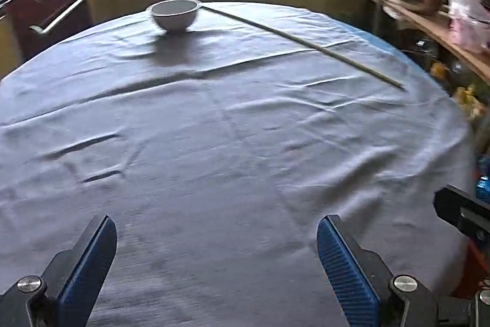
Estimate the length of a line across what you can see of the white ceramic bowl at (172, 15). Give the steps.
True size ≈ 9.7 cm
Edge pixels: (150, 15), (196, 15)
Size in pixels = 196 - 150 = 46 px
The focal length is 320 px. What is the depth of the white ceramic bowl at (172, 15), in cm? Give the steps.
Distance from the camera = focal length × true size / size in pixels = 320 × 9.7 / 46 = 67.5 cm
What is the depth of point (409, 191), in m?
0.32
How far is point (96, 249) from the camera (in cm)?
9.7
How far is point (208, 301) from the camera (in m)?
0.25
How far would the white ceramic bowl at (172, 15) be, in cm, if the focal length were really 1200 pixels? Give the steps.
Distance from the camera = focal length × true size / size in pixels = 1200 × 9.7 / 46 = 253.0 cm
